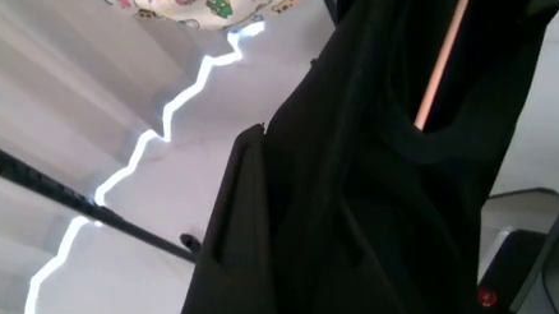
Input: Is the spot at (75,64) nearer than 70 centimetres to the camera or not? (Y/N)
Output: N
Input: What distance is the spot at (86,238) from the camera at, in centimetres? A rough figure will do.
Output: about 141 centimetres
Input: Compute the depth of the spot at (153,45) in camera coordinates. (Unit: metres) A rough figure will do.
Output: about 1.37 metres
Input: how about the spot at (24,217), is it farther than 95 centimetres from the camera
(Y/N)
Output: Y
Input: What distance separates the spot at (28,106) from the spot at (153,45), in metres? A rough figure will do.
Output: about 0.45 metres
